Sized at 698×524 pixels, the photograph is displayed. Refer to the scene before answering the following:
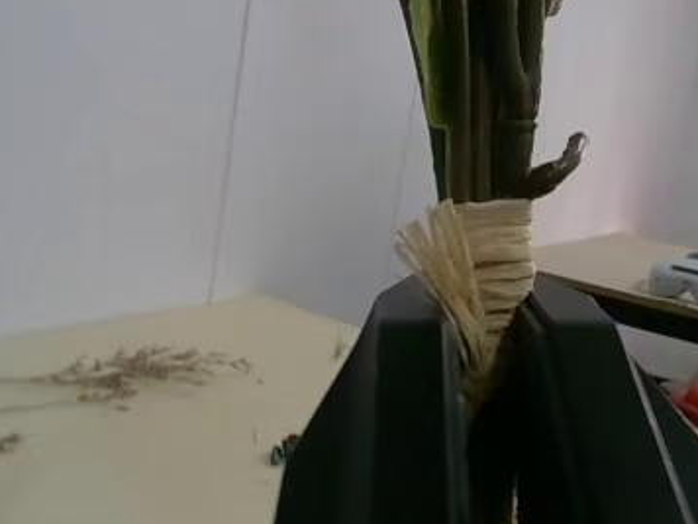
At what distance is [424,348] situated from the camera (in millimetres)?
72

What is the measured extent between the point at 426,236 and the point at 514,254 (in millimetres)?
10

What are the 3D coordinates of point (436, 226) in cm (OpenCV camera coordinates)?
(1.0, -0.4, 8.8)

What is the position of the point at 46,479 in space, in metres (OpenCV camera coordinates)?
(-0.172, 0.124, 0.459)

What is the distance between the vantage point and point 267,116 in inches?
33.13

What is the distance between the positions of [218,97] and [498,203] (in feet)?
2.394

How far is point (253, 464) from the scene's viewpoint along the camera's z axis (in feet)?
1.686

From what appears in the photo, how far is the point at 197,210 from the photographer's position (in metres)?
0.801

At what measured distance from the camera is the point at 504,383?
0.084m

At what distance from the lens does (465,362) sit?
8.3 cm

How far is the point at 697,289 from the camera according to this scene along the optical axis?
117.2 centimetres

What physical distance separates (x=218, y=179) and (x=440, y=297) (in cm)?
74.8

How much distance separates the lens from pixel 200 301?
841 mm

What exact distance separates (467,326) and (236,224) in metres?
0.778

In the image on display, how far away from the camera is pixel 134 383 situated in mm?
619

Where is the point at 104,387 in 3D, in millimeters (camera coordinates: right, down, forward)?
(-183, 95, 603)
